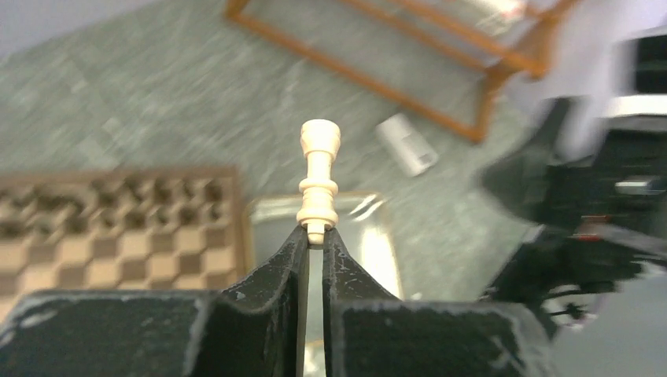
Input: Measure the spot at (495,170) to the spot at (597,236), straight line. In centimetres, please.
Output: I get 8.4 centimetres.
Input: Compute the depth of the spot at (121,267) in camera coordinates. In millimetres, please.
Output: The camera is 387 millimetres from the spot at (121,267).
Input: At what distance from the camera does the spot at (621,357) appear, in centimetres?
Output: Its depth is about 53.5 centimetres.
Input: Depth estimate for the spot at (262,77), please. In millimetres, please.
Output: It's roughly 558 millimetres from the lens.
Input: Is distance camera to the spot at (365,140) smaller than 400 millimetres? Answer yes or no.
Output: no
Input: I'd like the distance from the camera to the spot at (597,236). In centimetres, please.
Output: I'd estimate 22.6 centimetres.
